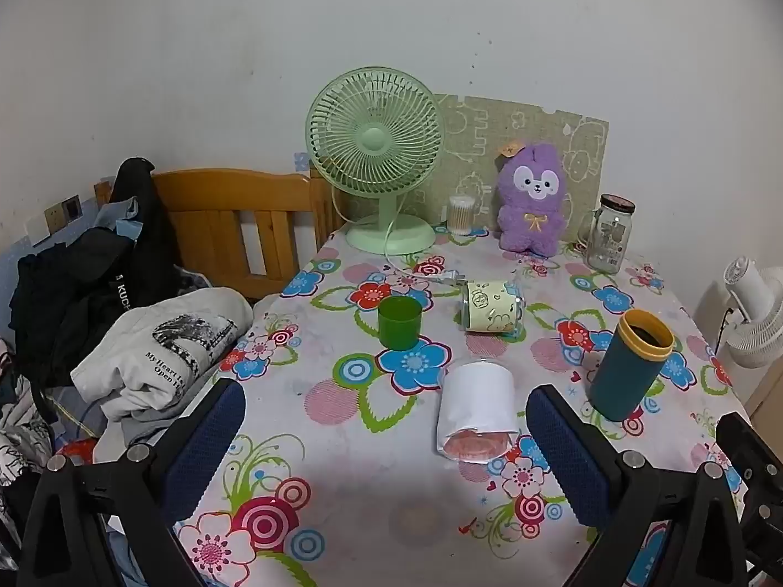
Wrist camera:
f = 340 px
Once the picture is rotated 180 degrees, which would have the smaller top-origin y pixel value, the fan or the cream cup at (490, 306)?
the cream cup
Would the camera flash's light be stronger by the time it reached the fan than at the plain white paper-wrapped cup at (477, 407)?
no
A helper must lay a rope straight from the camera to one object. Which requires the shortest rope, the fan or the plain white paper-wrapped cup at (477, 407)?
the plain white paper-wrapped cup
